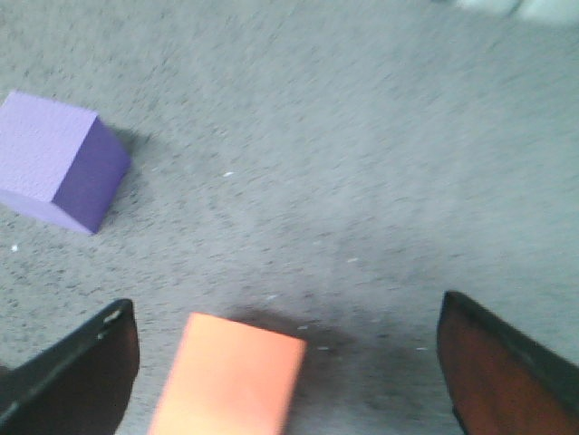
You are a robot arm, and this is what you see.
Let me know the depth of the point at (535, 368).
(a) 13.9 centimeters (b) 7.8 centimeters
b
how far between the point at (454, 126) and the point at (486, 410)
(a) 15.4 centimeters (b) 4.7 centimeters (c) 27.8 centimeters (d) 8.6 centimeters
c
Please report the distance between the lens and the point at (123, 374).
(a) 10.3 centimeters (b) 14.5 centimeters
a
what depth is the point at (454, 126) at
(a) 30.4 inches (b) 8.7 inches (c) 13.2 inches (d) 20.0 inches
c
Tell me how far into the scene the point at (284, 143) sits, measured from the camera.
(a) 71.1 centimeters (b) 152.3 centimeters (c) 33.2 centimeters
c
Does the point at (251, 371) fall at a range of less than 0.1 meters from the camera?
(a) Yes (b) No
b
